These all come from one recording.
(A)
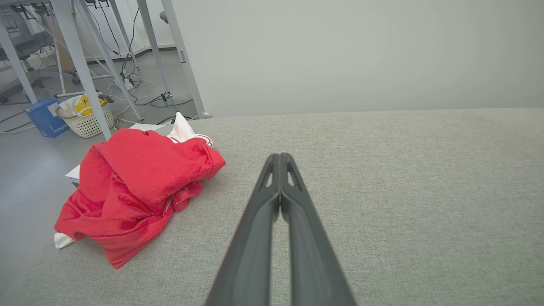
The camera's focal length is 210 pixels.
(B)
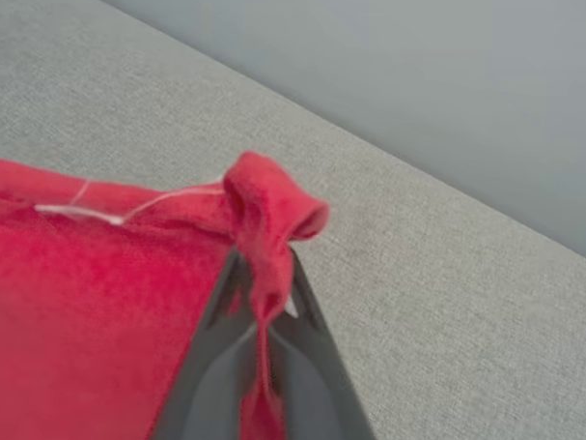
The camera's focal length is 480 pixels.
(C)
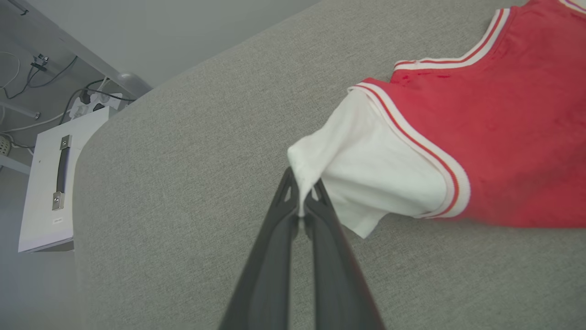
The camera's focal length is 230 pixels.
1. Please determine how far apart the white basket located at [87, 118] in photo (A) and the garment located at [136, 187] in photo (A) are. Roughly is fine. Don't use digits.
One hundred twenty-seven centimetres
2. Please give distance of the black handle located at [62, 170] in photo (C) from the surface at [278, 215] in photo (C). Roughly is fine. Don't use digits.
Seventy-five centimetres
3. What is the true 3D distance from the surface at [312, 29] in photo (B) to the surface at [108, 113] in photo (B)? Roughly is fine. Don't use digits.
Thirty centimetres
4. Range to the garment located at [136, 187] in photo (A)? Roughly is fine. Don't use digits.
Twenty-four centimetres
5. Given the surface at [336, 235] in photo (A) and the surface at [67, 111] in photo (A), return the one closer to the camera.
The surface at [336, 235] in photo (A)
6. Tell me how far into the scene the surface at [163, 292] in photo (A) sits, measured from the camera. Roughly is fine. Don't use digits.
Twenty centimetres
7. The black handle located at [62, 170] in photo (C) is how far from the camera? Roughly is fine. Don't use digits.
Fifty-five centimetres
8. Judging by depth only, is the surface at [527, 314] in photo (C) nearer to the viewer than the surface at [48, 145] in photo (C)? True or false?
True
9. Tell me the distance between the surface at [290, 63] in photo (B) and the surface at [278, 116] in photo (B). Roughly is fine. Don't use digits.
Twenty-five centimetres
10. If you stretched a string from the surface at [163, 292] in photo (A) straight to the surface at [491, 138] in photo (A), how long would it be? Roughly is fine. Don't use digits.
Fifty-two centimetres
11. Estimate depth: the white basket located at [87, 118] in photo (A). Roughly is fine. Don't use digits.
One hundred thirteen centimetres
